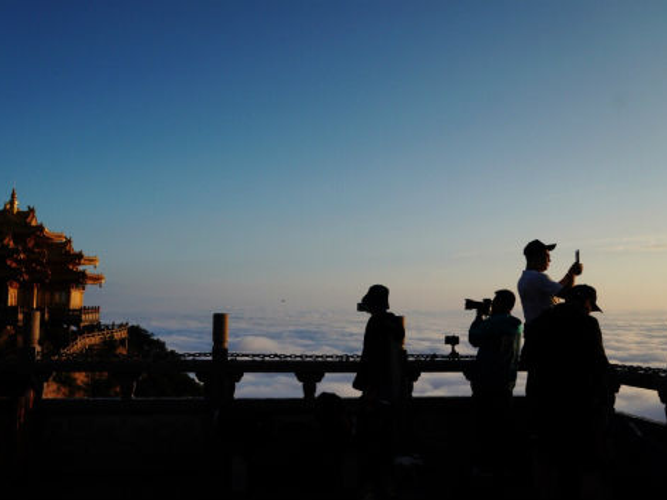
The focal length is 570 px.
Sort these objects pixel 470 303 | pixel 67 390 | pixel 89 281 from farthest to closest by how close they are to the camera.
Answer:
pixel 89 281
pixel 67 390
pixel 470 303

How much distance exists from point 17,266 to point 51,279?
6.16m

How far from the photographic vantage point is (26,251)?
3947cm

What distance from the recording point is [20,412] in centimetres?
574

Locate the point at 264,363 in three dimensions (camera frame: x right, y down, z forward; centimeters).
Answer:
(-97, 159, 800)

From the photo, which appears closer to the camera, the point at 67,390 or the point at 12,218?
the point at 67,390

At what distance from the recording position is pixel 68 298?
44474mm

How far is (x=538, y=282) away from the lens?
579 centimetres

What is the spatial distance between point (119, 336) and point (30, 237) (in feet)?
32.4

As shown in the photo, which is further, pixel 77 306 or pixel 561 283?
pixel 77 306

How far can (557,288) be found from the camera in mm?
5698

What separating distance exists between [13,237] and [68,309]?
666cm

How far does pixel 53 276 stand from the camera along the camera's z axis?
143 feet

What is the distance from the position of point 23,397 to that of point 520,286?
528cm

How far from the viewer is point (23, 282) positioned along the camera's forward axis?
1525 inches

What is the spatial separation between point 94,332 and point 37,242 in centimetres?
911

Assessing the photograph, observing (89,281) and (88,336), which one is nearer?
(88,336)

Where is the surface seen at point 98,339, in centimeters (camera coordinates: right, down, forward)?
(-1591, 605, 3803)

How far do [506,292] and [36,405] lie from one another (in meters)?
5.60

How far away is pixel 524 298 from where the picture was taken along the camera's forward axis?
5.90 meters

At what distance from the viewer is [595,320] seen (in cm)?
487

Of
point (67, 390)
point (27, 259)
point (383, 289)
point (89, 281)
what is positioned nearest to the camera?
point (383, 289)

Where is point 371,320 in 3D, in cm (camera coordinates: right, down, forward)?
(36, 66, 535)
